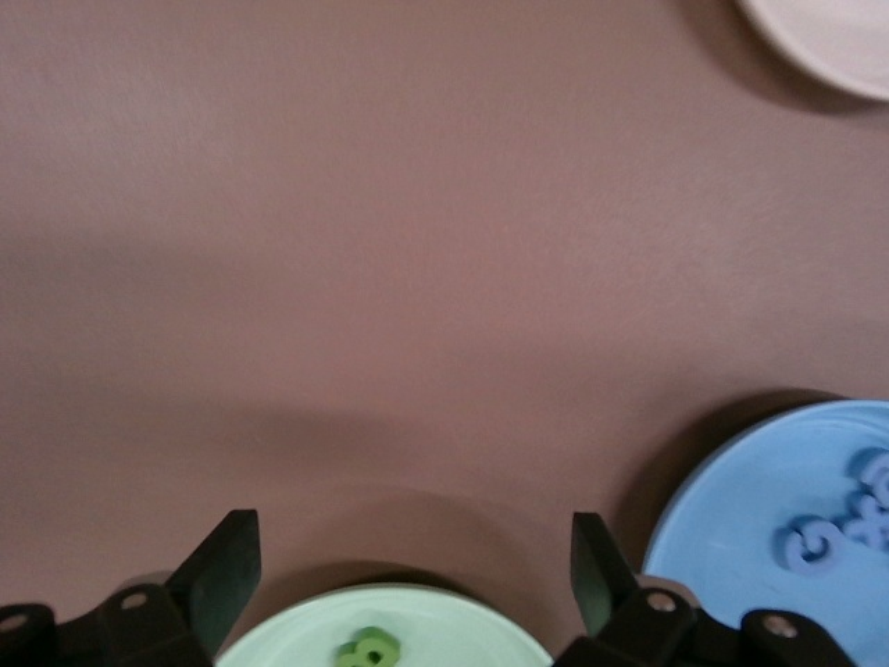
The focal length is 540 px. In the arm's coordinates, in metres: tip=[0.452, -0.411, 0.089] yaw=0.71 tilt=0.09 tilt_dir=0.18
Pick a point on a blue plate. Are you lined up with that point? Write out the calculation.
Blue plate: pixel (788, 478)
Spot straight below the gripper: (411, 440)
Offset right in the image ≈ 0.189 m
Offset up in the image ≈ -0.025 m
Image right, in the arm's axes = (cos(yaw), sin(yaw)) = (cos(0.71), sin(0.71)) = (0.758, 0.652)
Image up, in the arm's axes = (-sin(yaw), cos(yaw)) = (-0.652, 0.758)
Move = offset right · image right + offset up · image up = 0.189 · (0.758, 0.652) + (-0.025) · (-0.652, 0.758) = (0.160, 0.104) m
Target = tip + move = (0.452, -0.411) + (0.160, 0.104) = (0.612, -0.307) m
Distance to move = √(0.160² + 0.104²) = 0.191 m
Lined up (within 0.02 m)? 0.191 ≥ 0.02, so no
